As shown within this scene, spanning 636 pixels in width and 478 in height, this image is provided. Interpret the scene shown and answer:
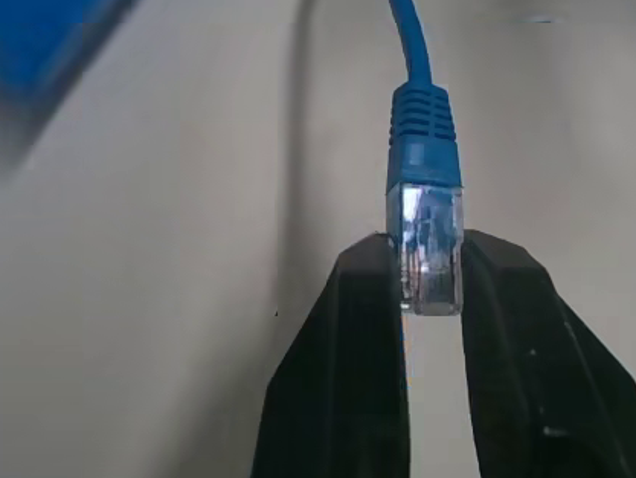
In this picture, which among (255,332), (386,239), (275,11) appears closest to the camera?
(386,239)

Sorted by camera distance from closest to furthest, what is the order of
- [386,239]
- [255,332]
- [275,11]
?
[386,239] → [255,332] → [275,11]

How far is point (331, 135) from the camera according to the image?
171 mm

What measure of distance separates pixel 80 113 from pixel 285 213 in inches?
2.28

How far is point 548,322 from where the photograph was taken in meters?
0.070

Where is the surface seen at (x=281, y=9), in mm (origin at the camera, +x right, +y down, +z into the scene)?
(-12, -76, 196)

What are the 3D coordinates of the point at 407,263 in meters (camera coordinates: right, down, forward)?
(0.015, 0.004, 0.097)

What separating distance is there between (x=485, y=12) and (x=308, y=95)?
10.0 cm

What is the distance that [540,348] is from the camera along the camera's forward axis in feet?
0.219

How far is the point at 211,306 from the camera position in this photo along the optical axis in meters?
0.134

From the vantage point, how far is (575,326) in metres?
0.070

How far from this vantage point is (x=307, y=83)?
0.181 metres

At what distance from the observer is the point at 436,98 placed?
0.112 metres

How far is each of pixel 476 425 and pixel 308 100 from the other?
11.9cm

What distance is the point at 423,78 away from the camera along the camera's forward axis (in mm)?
118

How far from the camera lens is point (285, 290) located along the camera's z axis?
141 mm

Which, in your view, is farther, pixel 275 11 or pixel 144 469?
pixel 275 11

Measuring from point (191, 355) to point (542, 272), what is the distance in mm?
77

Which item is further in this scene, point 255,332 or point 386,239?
point 255,332

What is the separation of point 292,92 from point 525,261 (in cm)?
11.1

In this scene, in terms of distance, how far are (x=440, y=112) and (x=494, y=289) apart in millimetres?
46

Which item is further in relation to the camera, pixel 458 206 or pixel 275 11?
pixel 275 11

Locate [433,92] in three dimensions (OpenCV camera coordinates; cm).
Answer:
(2.2, -2.8, 11.3)
